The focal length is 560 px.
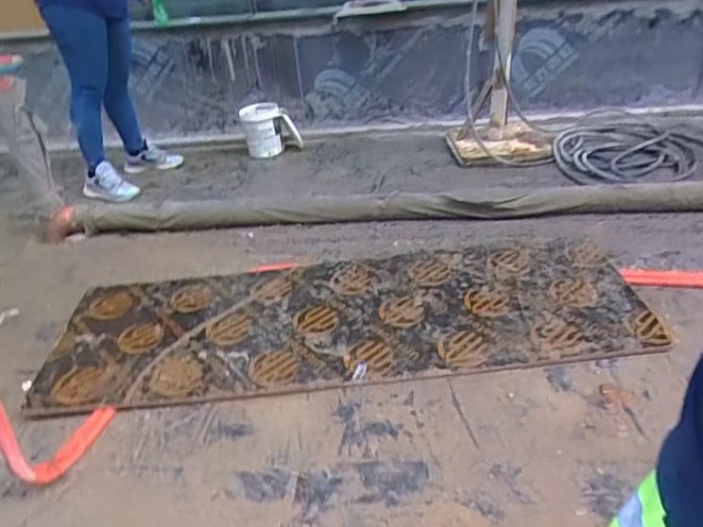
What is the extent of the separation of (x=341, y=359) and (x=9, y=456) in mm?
665

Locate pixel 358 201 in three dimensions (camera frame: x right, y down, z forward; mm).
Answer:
(24, -212, 1924)

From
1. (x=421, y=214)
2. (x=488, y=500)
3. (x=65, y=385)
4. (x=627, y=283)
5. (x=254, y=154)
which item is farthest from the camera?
(x=254, y=154)

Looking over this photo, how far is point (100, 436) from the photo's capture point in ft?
3.87

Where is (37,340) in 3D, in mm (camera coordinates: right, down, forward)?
(-872, 214, 1561)

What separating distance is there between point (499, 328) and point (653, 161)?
1.40m

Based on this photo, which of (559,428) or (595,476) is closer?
(595,476)

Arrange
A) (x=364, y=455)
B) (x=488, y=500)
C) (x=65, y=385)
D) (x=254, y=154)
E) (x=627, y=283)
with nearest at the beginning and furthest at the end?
1. (x=488, y=500)
2. (x=364, y=455)
3. (x=65, y=385)
4. (x=627, y=283)
5. (x=254, y=154)

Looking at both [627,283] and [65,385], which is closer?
[65,385]

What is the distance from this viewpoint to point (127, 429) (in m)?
1.20

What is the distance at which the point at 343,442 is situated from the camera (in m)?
1.10

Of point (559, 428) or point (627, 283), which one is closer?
point (559, 428)

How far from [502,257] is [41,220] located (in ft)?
5.60

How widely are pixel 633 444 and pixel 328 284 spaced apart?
0.84 meters

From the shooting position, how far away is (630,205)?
1.93 metres

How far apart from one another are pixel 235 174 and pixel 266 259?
0.93 metres

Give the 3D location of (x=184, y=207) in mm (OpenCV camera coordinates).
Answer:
(-622, -210, 2099)

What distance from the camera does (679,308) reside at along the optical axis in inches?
56.42

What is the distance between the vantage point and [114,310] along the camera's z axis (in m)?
1.56

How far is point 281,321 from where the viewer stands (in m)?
1.45

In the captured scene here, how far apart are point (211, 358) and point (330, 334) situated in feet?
0.95

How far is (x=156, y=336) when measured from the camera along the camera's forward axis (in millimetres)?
1429

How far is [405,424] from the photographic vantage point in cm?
113.7
